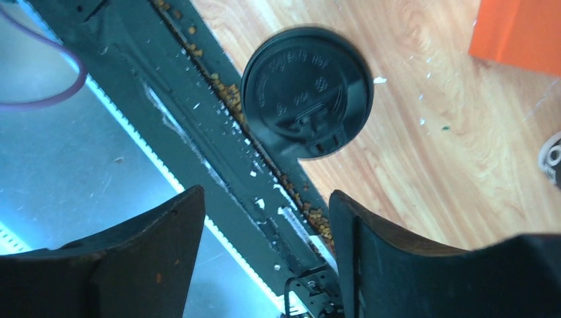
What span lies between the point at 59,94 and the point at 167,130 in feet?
0.478

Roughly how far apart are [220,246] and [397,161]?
0.883 ft

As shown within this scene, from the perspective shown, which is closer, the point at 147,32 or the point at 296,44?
the point at 296,44

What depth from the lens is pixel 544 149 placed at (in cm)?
28.1

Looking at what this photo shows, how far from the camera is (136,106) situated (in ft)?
1.106

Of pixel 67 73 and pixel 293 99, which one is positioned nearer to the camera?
pixel 293 99

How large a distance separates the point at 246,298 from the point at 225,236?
0.126m

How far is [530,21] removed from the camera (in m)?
0.181

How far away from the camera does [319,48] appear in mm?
170

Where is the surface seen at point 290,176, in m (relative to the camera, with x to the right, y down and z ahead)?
(0.015, 0.024, 0.352)

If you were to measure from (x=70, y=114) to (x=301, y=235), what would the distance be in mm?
339

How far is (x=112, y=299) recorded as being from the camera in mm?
67

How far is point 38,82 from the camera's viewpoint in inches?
13.68

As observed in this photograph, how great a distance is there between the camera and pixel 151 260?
0.086 m

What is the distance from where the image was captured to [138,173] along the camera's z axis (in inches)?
15.02

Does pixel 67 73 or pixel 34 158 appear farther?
pixel 34 158

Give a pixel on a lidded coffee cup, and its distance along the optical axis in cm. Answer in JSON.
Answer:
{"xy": [305, 93], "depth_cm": 18.2}

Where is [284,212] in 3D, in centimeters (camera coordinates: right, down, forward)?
(0.9, 7.2, 37.2)
